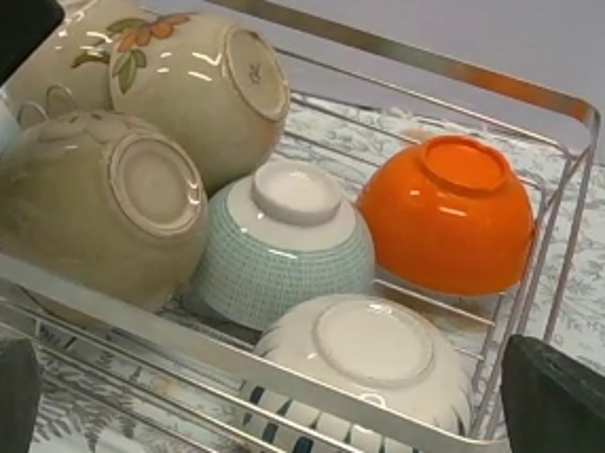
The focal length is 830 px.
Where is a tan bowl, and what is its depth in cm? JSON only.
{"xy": [94, 202], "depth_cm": 37.0}
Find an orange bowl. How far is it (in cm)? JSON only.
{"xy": [451, 214], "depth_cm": 47.5}
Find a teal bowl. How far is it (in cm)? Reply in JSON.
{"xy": [278, 244], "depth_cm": 43.2}
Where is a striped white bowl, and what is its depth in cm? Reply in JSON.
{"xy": [356, 371], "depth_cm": 35.5}
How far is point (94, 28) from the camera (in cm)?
49.1
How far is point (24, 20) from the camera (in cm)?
30.5
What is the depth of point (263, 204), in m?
0.439
